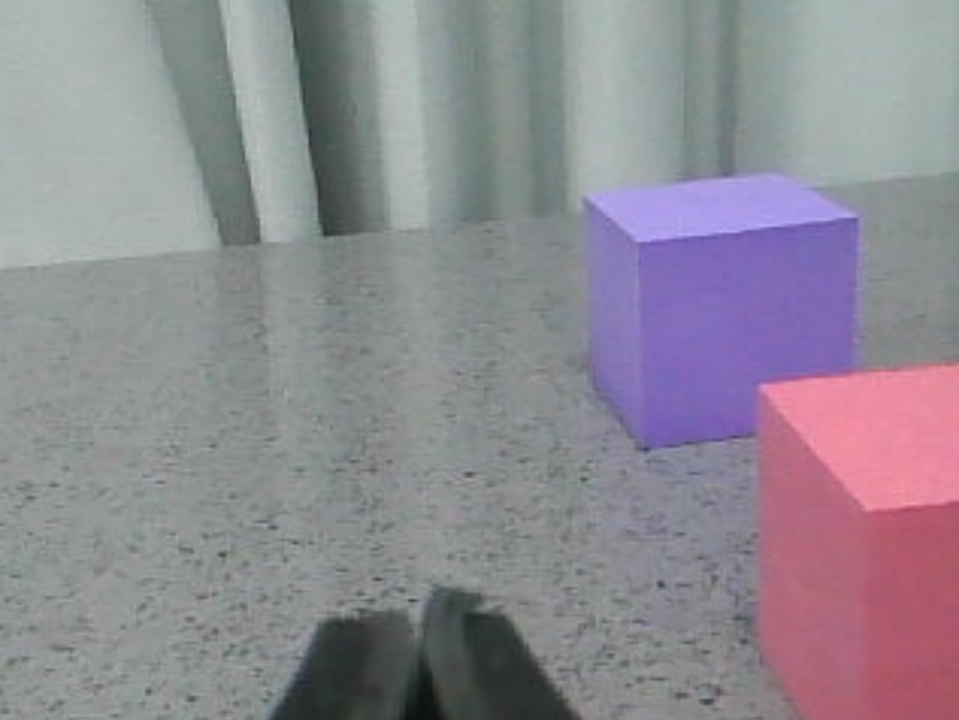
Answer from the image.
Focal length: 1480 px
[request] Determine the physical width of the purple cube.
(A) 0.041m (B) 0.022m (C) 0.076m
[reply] C
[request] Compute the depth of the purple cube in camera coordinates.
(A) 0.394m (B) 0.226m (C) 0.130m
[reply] A
